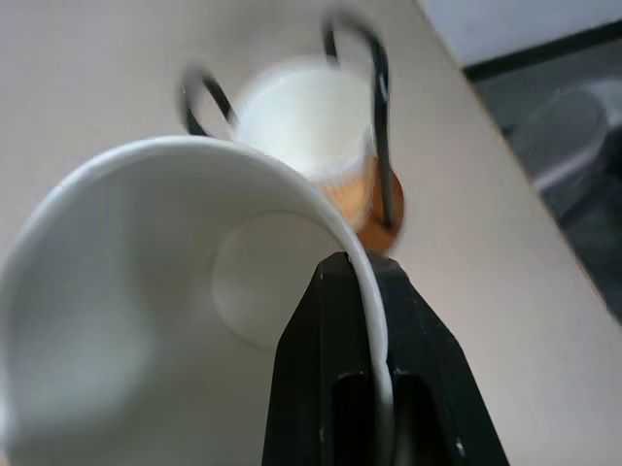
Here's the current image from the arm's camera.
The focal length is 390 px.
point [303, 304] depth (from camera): 6.8 centimeters
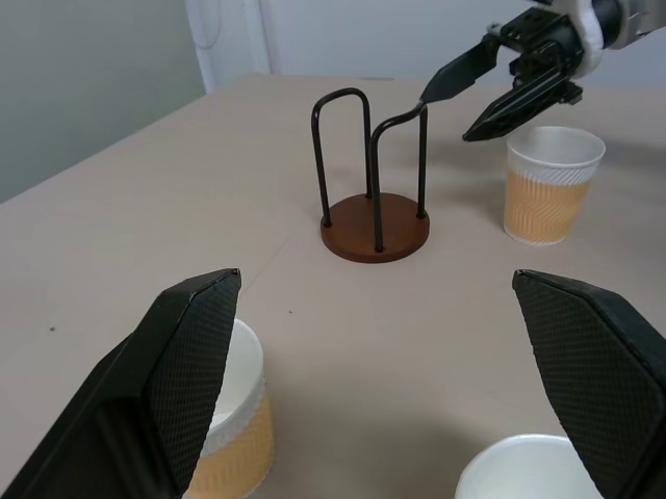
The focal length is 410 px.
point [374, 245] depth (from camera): 36.7 centimeters
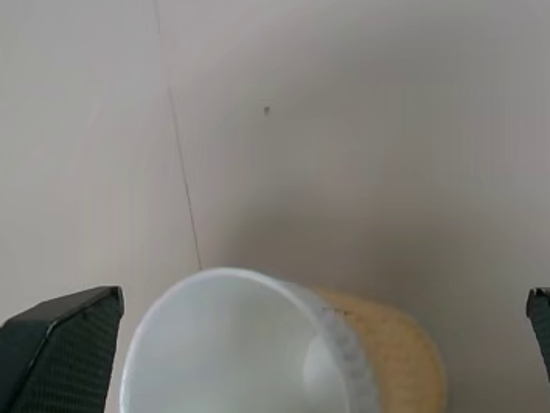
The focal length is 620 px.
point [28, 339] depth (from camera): 7.0 centimeters
